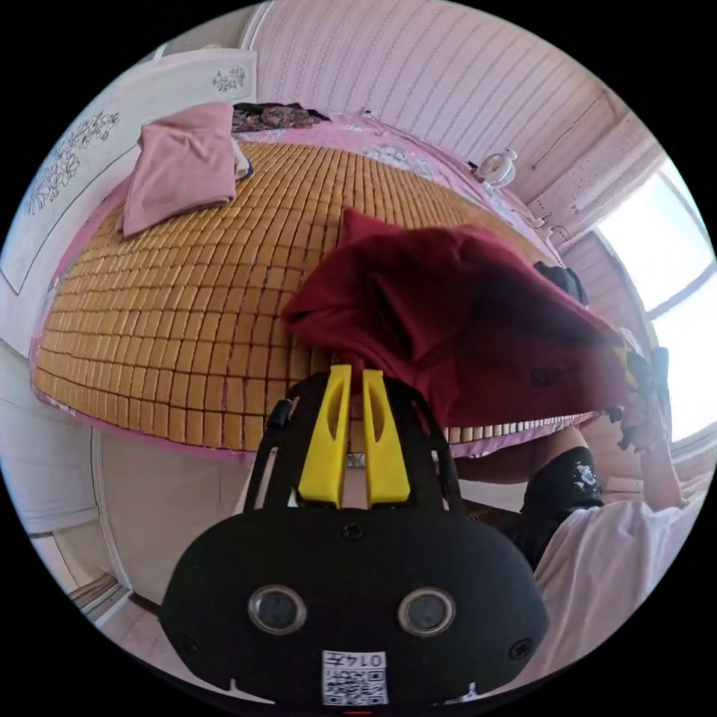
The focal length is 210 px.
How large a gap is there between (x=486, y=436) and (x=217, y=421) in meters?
0.381

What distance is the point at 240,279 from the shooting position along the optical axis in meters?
0.248

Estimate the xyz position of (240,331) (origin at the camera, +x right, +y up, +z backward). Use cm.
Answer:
(-14.7, 4.3, -23.1)

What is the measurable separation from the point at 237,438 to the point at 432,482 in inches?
8.45

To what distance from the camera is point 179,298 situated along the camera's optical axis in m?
0.216

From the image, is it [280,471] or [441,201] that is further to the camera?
[441,201]

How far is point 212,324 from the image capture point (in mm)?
222

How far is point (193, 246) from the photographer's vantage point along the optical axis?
241 mm

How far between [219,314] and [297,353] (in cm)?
11.8

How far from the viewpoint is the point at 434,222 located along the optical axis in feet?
1.469

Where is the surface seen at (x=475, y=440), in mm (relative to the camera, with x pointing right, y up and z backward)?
(181, -116, -289)

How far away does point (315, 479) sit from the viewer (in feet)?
0.207

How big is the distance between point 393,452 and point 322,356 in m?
0.192

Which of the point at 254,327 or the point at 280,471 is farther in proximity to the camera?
the point at 254,327

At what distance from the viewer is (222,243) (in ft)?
0.837

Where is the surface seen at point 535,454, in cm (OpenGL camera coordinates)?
(50.7, -25.6, -44.9)

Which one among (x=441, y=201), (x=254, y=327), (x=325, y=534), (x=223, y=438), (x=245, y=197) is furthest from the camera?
(x=441, y=201)

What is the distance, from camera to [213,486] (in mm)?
566

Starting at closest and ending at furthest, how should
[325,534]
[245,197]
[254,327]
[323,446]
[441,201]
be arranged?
1. [325,534]
2. [323,446]
3. [254,327]
4. [245,197]
5. [441,201]

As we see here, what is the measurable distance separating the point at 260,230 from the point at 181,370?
250 millimetres

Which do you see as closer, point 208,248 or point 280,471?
point 280,471

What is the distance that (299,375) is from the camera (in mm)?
237

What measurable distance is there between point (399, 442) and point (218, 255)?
347mm
